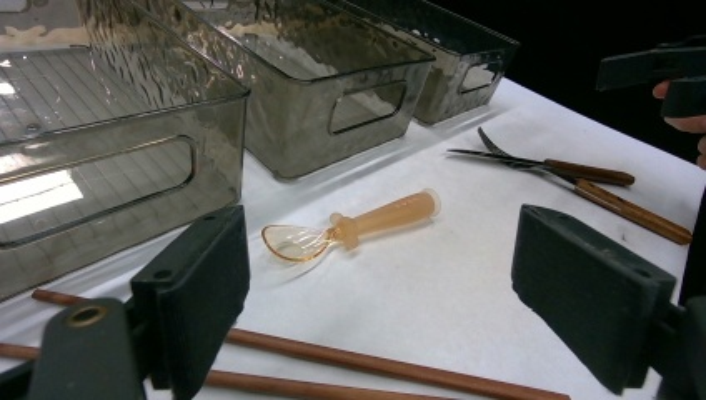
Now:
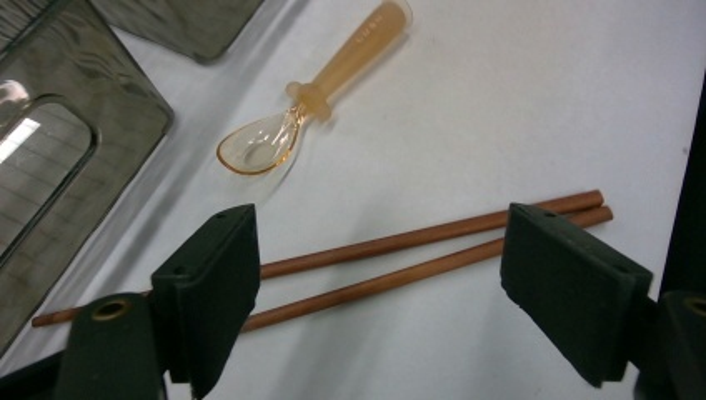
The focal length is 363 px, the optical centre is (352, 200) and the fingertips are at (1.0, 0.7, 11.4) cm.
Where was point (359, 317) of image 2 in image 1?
out of view
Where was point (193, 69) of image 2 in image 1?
[269, 179]
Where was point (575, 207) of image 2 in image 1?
out of view
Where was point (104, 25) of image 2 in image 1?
[243, 121]
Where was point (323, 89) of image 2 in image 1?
[358, 226]
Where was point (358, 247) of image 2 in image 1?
[338, 353]
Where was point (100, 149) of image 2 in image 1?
[176, 195]
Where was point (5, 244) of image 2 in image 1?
[59, 223]
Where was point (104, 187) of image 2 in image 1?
[161, 220]
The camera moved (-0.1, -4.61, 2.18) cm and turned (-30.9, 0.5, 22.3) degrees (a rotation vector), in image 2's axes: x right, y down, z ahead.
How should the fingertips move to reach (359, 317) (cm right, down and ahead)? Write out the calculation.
In image 1: out of view, so can't triangulate
Estimated depth ≈ 15.1 cm
Right of the camera = (x - centre x) × depth / focal length = (359 - 352) × 15.1 / 363 = 0.3 cm
Down from the camera = (y - centre y) × depth / focal length = (317 - 200) × 15.1 / 363 = 4.9 cm
From the fingertips = (right, down, depth) - fingertips = (0.3, 4.9, 15.1) - (1.0, 0.7, 11.4) = (-0.7, 4.2, 3.7) cm
Would the fingertips close on that exact spot? no
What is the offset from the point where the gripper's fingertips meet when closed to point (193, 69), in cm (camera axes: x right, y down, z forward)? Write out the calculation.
In image 1: (269, 179)
Lens distortion: small
Corrected for the turn = (269, 179) rotated by (30.9, -0.5, -22.3) degrees = (206, 4)
Disparity in y = 4 - 69 = -65 px
Pixels from centre = 4 - 200 = -196 px
Depth = (focal length × move down - pixels from centre × move ahead) / disparity = (363 × (-4.61) - (-196) × 2.18) / (-65) = (-1673.43 - (-427.28)) / (-65) = -1246.15 / (-65) = 19.2 cm
Right of the camera = (x - centre x) × depth / focal length = (193 - 352) × 19.2 / 363 = -8.4 cm
Down from the camera = (y - centre y) × depth / focal length = (69 - 200) × 19.2 / 363 = -6.9 cm
From the fingertips = (right, down, depth) - fingertips = (-8.4, -6.9, 19.2) - (1.0, 0.7, 11.4) = (-9.4, -7.6, 7.8) cm
Would the fingertips close on that exact spot? no
